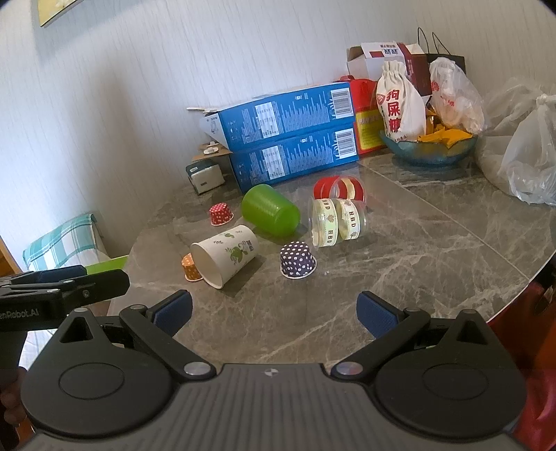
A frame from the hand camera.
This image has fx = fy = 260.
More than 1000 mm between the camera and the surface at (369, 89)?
No

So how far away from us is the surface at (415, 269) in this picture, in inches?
11.3 in

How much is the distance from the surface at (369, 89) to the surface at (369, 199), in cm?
34.5 cm

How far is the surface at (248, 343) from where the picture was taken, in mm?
267 mm

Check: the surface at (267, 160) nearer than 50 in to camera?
Yes

